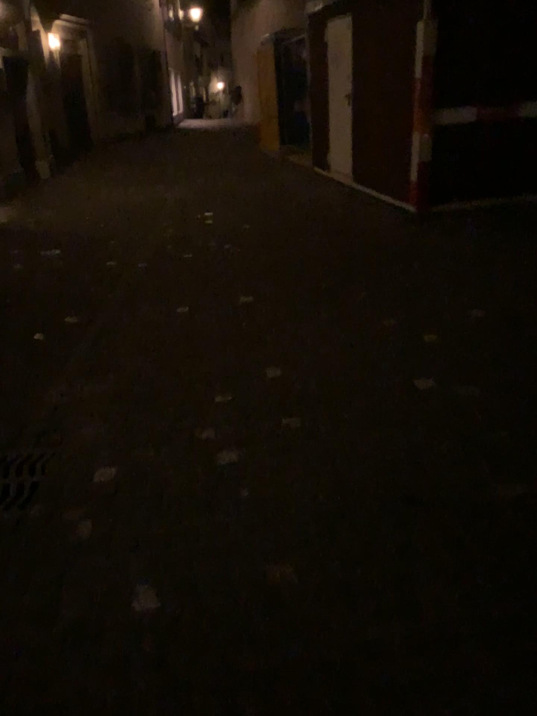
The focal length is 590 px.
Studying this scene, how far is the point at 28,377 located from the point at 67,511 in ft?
4.58

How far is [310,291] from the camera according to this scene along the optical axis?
4562 mm

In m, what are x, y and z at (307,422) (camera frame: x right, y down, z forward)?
(0.19, 0.35, 2.83)

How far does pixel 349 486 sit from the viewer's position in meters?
2.33

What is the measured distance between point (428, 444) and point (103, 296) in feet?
10.2

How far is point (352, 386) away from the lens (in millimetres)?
3141

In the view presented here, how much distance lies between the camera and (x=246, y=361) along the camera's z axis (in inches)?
138

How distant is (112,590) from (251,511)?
1.88ft

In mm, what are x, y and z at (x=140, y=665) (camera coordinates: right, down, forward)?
(-349, 865, 1620)

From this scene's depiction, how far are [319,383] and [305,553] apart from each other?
132 cm

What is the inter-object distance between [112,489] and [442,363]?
1.91 meters

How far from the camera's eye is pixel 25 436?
2871mm

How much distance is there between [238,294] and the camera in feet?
15.0

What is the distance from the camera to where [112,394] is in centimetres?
322

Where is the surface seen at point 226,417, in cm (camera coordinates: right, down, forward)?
(-20, 33, 293)

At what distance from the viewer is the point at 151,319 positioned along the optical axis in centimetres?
423

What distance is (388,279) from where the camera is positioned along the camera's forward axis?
4746 mm
